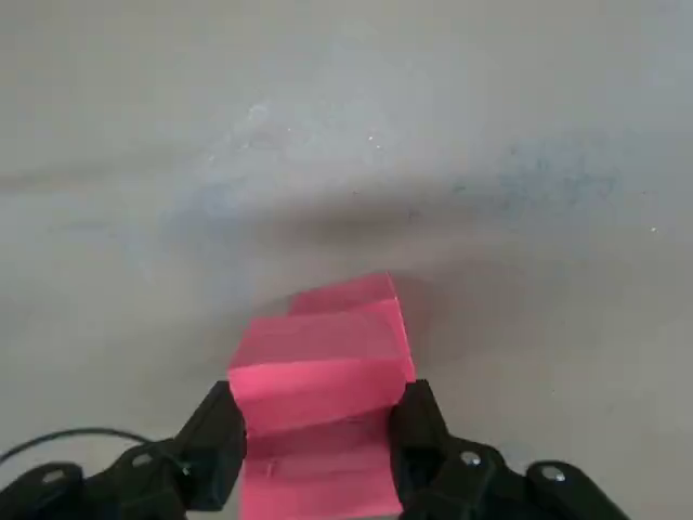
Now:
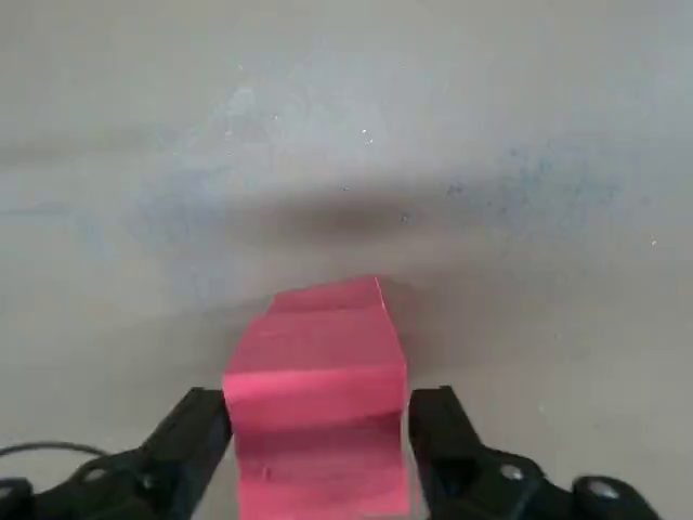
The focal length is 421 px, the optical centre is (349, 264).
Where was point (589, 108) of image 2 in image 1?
[584, 106]
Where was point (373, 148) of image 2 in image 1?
[379, 154]
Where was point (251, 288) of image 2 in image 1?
[272, 289]
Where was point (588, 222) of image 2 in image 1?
[588, 214]
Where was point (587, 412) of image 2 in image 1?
[597, 396]
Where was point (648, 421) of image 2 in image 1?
[657, 404]
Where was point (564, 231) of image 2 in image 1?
[566, 223]
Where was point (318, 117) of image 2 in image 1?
[328, 128]
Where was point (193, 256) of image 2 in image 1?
[217, 261]
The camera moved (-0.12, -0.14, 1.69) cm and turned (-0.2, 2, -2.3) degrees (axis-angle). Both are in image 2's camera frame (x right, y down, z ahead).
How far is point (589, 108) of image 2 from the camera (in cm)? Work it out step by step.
Match in image 1: (584, 106)
Lens distortion: small
Corrected for the turn = (584, 106) rotated by (0.2, -2, 2.3) degrees = (571, 116)
Shift in x = 571 - 589 = -18 px
Pixels from centre = 571 - 349 = 222 px
Depth = (focal length × move right - pixels from centre × move ahead) / shift = (421 × (-0.12) - 222 × 1.69) / (-18) = (-50.52 - 375.18) / (-18) = -425.7 / (-18) = 23.6 cm
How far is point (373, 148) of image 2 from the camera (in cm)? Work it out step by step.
Match in image 1: (379, 154)
Lens distortion: small
Corrected for the turn = (379, 154) rotated by (0.2, -2, 2.3) degrees = (369, 154)
Shift in y = 154 - 148 = 6 px, too small to triangulate
Estimated depth ≈ 23.8 cm
